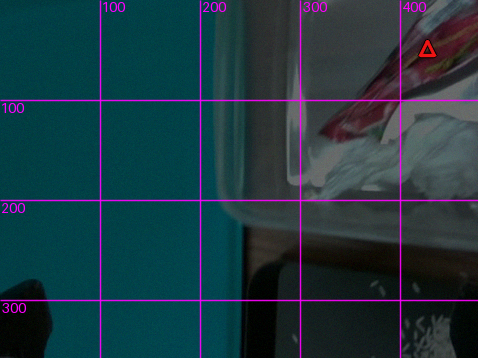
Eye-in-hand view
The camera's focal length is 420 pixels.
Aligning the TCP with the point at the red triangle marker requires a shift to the right.
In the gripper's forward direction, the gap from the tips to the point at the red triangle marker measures seven inches.
